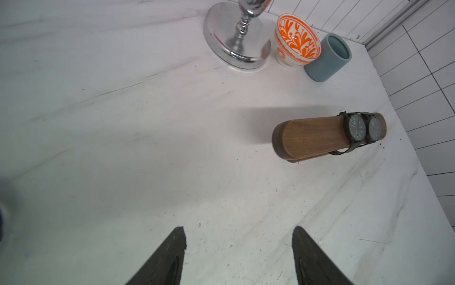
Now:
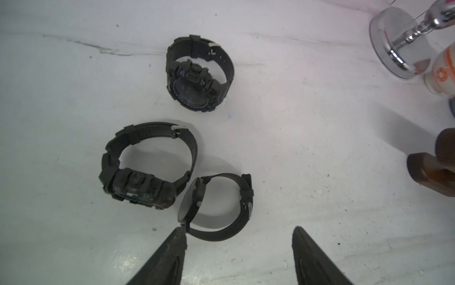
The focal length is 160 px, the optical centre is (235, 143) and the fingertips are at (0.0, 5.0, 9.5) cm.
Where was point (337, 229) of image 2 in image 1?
[226, 273]
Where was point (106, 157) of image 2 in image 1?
out of view
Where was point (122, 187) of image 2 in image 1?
out of view
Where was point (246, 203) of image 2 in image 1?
out of view
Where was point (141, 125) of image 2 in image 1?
out of view
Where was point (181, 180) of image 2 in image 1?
out of view
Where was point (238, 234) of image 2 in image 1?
out of view
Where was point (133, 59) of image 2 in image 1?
out of view
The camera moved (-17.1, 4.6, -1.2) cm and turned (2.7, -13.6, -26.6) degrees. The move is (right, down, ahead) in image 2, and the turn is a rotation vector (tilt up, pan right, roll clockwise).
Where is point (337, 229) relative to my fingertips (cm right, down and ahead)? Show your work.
In image 1: (226, 273)
Lens distortion: small
With the camera's turn undone = (226, 273) rotated by (-2.7, 13.6, 26.6) degrees = (203, 272)
Disparity in x = 203 - 337 = -134 px
Pixels from centre = 203 - 235 = -32 px
Depth = (focal length × move right - pixels from centre × move ahead) / disparity = (160 × (-17.1) - (-32) × (-1.2)) / (-134) = (-2736 - 38.4) / (-134) = -2774.4 / (-134) = 20.7 cm
Right of the camera ≈ 13.2 cm
Down from the camera ≈ 10.5 cm
From the fingertips = (right, down, depth) - fingertips = (13.2, 10.5, 20.7) - (0.0, 5.0, 9.5) = (13.2, 5.5, 11.2) cm
Is that point where the fingertips would close? no
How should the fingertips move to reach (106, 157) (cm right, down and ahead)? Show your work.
In image 1: out of view, so can't triangulate
Depth ≈ 12.8 cm
Right of the camera = (x - centre x) × depth / focal length = (106 - 235) × 12.8 / 160 = -10.3 cm
Down from the camera = (y - centre y) × depth / focal length = (157 - 143) × 12.8 / 160 = 1.1 cm
From the fingertips = (right, down, depth) - fingertips = (-10.3, 1.1, 12.8) - (0.0, 5.0, 9.5) = (-10.3, -3.9, 3.3) cm
Is that point where the fingertips would close? no
